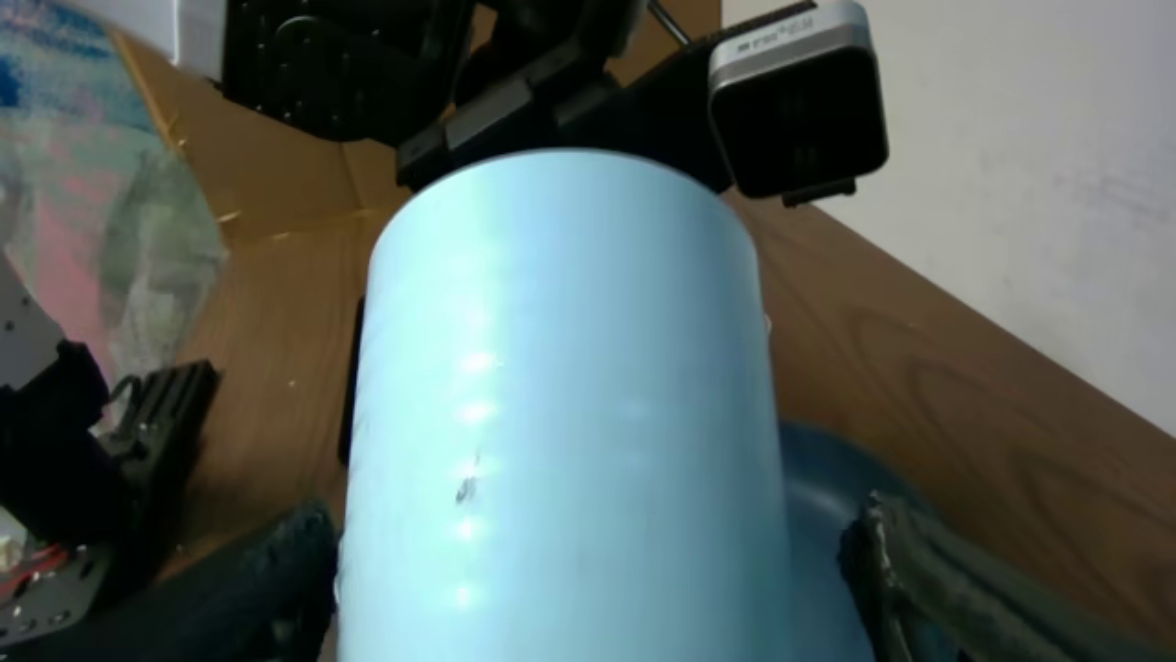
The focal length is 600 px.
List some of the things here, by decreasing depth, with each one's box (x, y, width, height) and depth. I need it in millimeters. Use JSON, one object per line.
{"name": "clear plastic bag", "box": [0, 0, 226, 382], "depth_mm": 881}
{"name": "dark blue bowl", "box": [781, 423, 176, 239], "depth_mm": 388}

